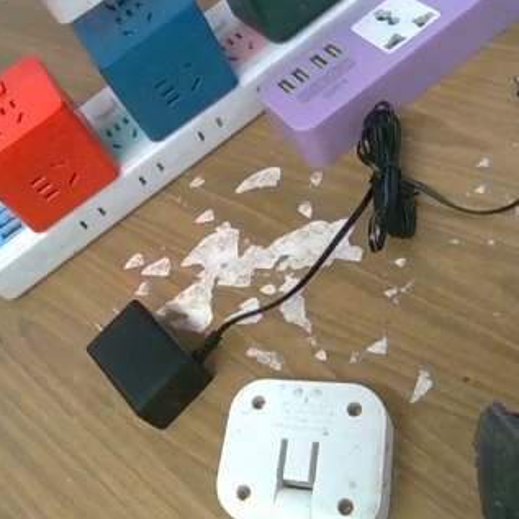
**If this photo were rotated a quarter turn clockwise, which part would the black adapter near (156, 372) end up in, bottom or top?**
top

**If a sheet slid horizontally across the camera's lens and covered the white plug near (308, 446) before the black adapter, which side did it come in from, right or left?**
right

